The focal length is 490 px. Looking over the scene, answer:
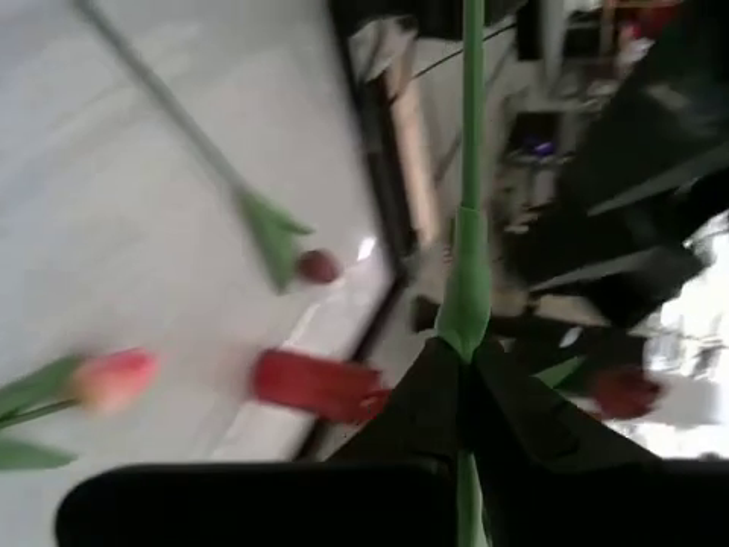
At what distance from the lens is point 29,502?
0.288 metres

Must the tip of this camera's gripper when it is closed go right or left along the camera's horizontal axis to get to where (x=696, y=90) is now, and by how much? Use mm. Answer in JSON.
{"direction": "right", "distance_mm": 72}

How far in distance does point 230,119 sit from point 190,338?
17.0 centimetres

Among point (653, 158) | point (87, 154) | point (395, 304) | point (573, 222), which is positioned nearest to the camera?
point (653, 158)

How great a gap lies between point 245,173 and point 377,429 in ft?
1.231

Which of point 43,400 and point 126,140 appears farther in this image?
point 126,140

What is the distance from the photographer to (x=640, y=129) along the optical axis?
0.422 ft

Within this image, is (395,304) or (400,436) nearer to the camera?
(400,436)

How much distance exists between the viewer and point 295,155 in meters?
0.473

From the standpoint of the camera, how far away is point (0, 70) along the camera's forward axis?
0.825 feet

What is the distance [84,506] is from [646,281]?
204mm

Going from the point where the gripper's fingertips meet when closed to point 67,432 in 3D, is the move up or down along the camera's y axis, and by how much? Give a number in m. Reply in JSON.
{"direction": "down", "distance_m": 0.074}

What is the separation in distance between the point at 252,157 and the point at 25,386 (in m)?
0.232

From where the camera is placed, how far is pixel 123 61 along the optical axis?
30.7cm

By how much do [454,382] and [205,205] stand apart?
33.5 cm

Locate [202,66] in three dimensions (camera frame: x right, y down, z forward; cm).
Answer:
(-11.3, -14.7, 36.0)

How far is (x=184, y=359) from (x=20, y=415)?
122 millimetres

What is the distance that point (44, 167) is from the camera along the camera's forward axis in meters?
0.274

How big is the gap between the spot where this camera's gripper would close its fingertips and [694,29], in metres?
0.118

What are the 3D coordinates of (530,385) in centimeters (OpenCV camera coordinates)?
(2.7, 1.8, 7.7)

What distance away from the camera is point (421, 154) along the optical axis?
2.427 ft

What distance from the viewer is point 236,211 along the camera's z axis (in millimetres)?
409

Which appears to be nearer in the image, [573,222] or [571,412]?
[571,412]

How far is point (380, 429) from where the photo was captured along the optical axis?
0.214 ft

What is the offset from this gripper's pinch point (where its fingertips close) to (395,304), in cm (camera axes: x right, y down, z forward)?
(2.5, 2.5, 58.7)

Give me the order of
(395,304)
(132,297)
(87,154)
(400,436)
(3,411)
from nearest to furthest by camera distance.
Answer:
(400,436), (3,411), (87,154), (132,297), (395,304)

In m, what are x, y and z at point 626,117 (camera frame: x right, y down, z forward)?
(0.073, -0.043, 0.131)
